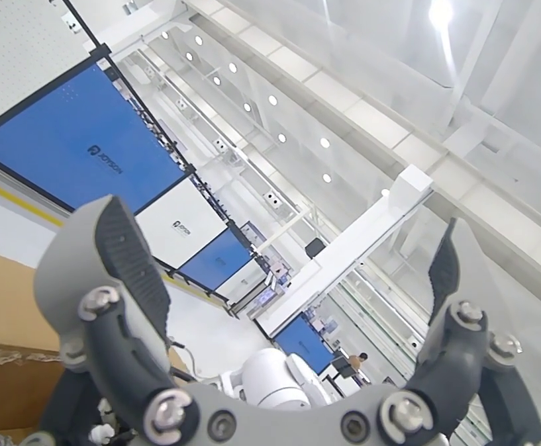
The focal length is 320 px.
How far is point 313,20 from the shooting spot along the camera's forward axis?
5855 mm

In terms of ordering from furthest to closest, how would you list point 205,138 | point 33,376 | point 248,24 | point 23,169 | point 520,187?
point 205,138 → point 248,24 → point 520,187 → point 23,169 → point 33,376

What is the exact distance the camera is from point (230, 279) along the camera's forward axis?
5.708 meters

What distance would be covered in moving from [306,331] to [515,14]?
6.340 metres

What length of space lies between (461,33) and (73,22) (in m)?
4.572

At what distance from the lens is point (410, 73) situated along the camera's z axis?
5.027 meters

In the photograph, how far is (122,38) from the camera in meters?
6.974

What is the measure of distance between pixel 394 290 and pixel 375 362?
175.2cm

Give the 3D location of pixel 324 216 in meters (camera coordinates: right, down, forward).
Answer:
(1.388, -0.164, 8.111)

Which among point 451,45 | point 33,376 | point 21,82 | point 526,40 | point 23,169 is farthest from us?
point 451,45

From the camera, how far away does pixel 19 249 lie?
1954 mm

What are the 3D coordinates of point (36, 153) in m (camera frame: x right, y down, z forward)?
(-1.727, -0.507, 2.331)

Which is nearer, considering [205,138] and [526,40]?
[526,40]

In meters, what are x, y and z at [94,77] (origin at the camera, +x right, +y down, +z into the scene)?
(-1.236, -1.019, 2.176)

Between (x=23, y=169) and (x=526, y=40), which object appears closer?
(x=23, y=169)

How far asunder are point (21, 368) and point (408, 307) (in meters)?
8.264

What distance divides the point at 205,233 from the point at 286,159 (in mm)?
4762

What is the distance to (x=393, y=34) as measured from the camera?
480.9cm

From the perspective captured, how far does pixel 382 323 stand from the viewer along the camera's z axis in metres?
7.676

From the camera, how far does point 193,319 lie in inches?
156.94

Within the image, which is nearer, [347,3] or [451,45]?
[451,45]

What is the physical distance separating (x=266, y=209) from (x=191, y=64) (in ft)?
15.350

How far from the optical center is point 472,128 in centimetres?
477.8
